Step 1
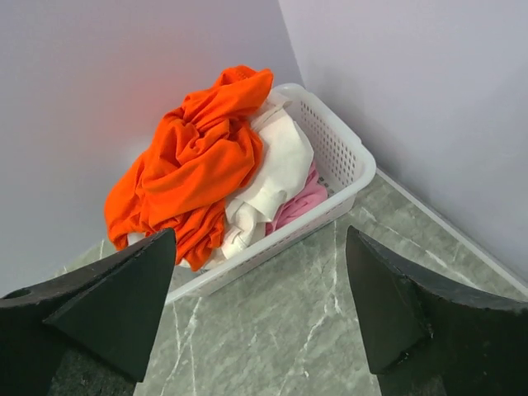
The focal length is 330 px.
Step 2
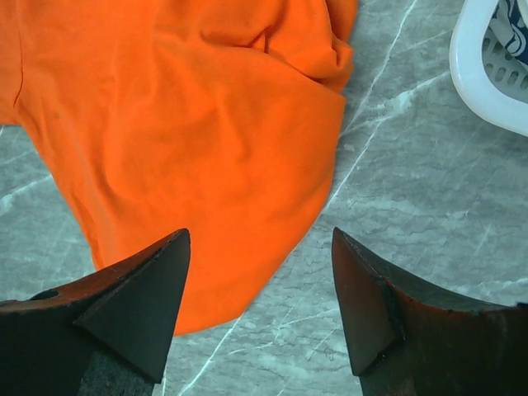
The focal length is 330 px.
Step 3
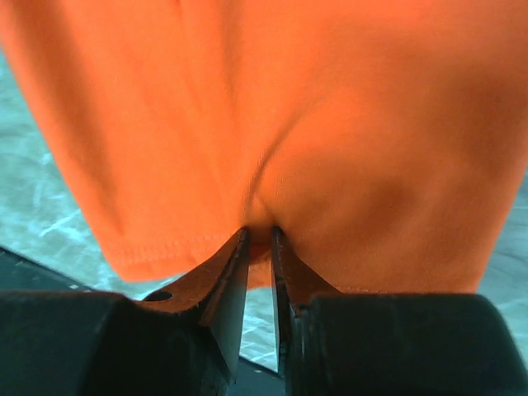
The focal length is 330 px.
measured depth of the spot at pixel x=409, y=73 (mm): 102
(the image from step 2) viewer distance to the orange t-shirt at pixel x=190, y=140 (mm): 263
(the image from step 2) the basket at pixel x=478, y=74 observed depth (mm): 153
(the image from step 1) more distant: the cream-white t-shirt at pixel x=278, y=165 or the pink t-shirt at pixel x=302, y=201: pink t-shirt
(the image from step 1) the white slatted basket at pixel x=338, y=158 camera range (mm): 488
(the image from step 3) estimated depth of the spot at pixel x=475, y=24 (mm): 90
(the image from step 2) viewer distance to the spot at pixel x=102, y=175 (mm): 294
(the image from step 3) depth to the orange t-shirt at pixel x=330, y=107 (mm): 113
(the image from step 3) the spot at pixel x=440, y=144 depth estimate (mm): 110
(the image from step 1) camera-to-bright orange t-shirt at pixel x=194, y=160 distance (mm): 360
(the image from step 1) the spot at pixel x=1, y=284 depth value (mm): 604
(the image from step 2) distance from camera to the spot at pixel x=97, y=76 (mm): 278
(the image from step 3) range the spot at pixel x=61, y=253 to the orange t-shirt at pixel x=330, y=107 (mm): 194
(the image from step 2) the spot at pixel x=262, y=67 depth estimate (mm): 236
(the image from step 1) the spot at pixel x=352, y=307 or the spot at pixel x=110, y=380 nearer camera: spot at pixel x=110, y=380
